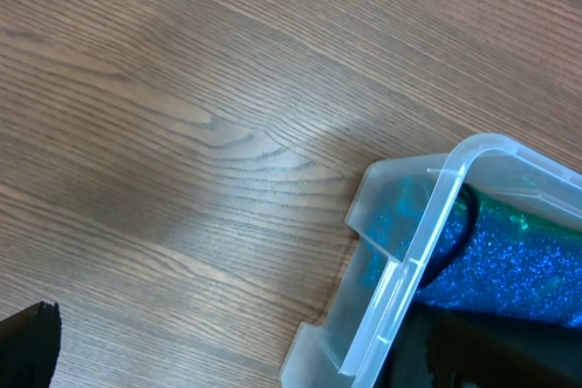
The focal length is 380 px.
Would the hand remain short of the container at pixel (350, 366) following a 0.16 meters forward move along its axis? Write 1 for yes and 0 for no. 0
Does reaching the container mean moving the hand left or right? right
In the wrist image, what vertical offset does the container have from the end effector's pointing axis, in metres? down: 0.131 meters
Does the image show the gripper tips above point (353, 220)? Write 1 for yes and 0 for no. 0
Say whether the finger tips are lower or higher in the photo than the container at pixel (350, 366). higher
